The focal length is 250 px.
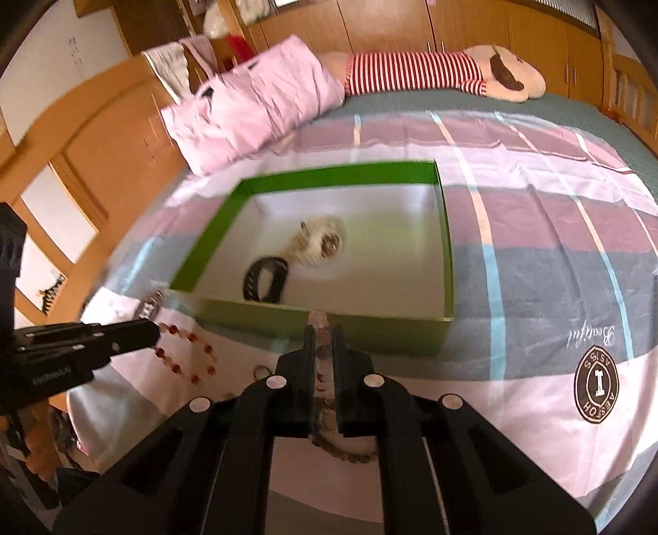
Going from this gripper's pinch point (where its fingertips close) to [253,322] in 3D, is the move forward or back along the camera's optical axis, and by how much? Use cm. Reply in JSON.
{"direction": "forward", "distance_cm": 10.0}

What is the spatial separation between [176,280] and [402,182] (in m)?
0.295

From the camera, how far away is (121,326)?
0.407 ft

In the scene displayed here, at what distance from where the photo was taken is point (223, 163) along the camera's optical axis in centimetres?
58.6

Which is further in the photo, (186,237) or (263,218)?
(186,237)

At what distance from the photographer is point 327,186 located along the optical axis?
0.330m

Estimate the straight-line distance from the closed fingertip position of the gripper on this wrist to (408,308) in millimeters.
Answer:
132

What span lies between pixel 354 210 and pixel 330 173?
0.063m

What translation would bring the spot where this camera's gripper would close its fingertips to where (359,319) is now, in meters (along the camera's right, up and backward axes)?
(0.023, 0.002, -0.041)

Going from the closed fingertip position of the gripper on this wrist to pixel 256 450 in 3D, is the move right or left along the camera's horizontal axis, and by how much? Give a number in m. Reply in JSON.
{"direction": "left", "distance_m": 0.018}

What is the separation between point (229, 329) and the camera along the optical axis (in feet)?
0.906

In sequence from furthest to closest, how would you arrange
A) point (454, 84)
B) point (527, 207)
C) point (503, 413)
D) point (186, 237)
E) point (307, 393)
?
point (454, 84) → point (186, 237) → point (527, 207) → point (503, 413) → point (307, 393)

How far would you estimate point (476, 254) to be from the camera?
25.0cm

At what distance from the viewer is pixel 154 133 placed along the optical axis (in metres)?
0.537

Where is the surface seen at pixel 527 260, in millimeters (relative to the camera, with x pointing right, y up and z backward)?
(232, 9, -223)

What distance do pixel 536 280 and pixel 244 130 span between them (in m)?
0.687

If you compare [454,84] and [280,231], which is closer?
[280,231]

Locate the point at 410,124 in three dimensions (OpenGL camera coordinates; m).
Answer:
(0.202, 0.338, -0.506)

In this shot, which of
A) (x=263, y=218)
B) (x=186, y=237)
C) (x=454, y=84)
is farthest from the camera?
(x=454, y=84)

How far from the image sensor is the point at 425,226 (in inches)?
11.63

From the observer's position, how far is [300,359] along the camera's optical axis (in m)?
0.092

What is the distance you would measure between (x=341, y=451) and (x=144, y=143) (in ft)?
2.626

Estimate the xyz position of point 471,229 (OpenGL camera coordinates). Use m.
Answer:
(0.181, 0.049, -0.273)

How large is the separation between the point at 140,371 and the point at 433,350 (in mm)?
364

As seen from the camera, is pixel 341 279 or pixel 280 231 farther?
pixel 280 231

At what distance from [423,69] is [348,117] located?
42.3 cm

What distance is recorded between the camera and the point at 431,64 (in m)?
0.641
